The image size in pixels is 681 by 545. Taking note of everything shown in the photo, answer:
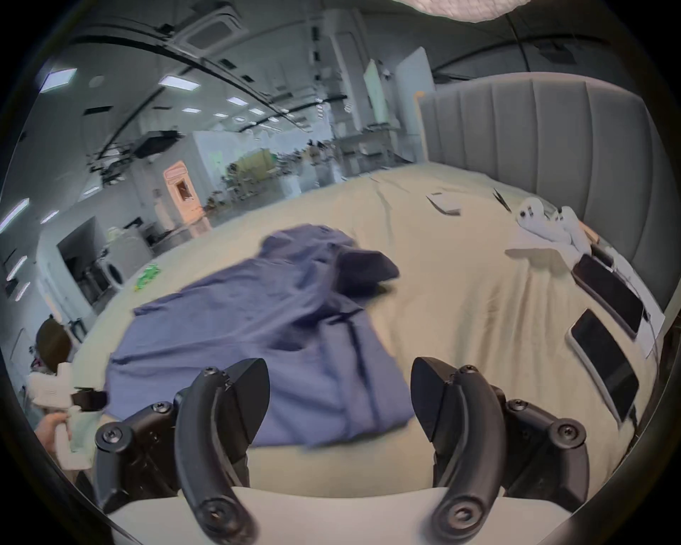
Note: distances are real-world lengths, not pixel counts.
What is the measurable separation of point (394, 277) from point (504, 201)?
1.212 ft

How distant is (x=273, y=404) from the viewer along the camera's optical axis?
16.1cm

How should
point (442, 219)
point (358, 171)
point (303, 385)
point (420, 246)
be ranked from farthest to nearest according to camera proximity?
point (358, 171)
point (442, 219)
point (420, 246)
point (303, 385)

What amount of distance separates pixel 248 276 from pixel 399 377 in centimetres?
31.7

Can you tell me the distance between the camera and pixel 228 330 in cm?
25.7

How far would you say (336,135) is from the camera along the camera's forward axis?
596.0cm

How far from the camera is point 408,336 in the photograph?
19.0 cm

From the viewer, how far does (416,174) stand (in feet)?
2.068

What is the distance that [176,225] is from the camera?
576.2cm

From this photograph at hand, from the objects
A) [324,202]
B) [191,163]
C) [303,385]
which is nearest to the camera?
[303,385]

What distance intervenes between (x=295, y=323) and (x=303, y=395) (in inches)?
3.29

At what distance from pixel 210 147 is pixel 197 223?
302.1 cm

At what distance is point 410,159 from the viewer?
3.205m

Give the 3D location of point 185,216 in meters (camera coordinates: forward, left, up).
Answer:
(5.828, 5.747, 2.061)

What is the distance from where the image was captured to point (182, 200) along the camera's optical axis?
18.148ft

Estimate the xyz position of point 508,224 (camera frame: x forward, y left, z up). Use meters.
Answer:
(0.283, -0.313, 0.091)

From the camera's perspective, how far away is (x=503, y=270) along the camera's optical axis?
0.698 ft

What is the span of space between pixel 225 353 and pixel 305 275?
6.35 inches

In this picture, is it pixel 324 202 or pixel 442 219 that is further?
pixel 324 202

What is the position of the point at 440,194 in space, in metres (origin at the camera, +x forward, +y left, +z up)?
(0.438, -0.248, 0.194)

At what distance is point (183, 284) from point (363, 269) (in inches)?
19.59

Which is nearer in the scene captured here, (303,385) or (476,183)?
(303,385)

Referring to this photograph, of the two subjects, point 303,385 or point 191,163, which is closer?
point 303,385
